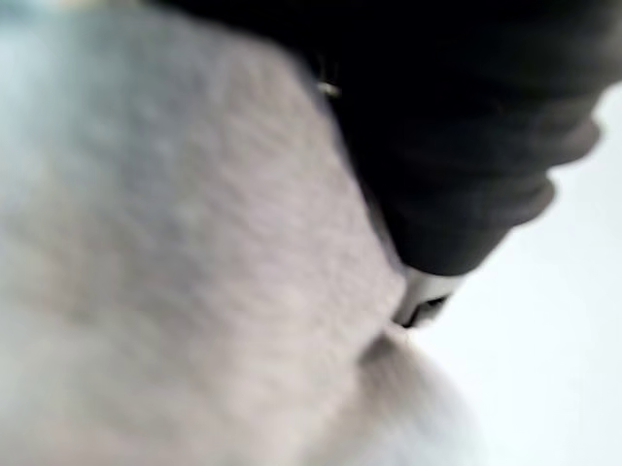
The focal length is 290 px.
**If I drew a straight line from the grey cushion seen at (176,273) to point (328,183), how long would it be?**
About 3.7 cm.

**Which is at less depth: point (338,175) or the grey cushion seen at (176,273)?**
The grey cushion seen at (176,273).

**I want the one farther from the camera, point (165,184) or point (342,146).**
Point (342,146).

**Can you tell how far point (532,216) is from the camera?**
About 7.3 cm.

